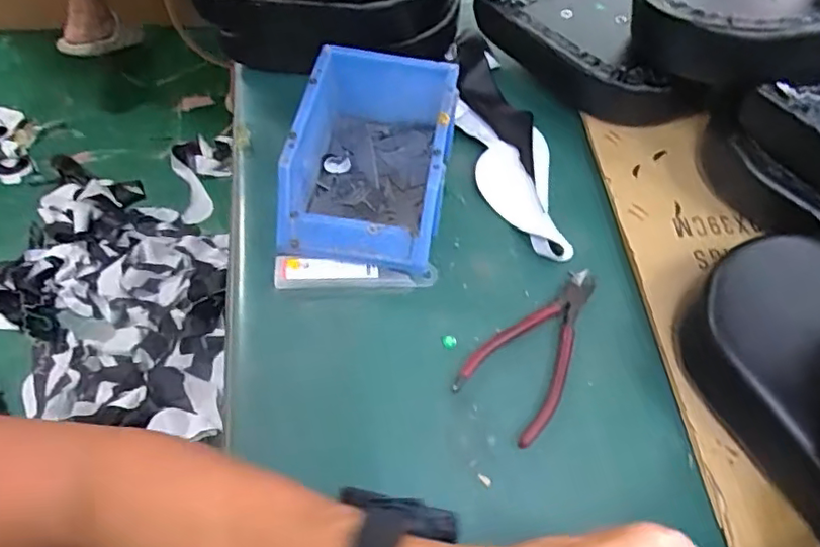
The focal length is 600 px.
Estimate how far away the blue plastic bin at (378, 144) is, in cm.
50.1
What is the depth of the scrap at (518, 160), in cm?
56.0
